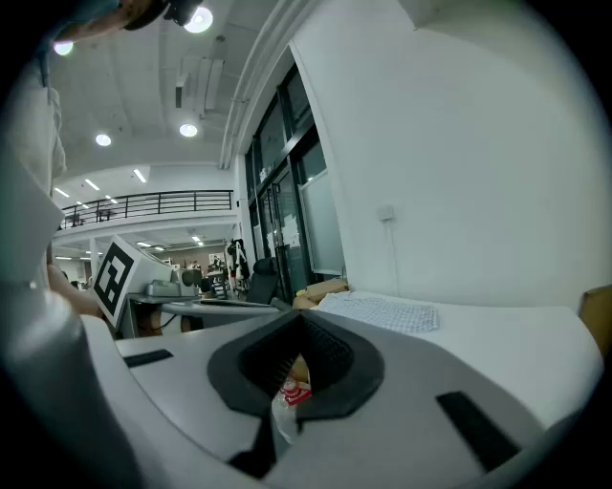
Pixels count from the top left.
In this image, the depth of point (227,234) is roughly 5.057 meters.
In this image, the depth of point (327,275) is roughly 1.904 meters.
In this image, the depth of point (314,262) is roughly 2.034 meters.
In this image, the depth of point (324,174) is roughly 1.650 meters.
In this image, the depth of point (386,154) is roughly 0.734 meters.
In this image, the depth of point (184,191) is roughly 3.727 meters.
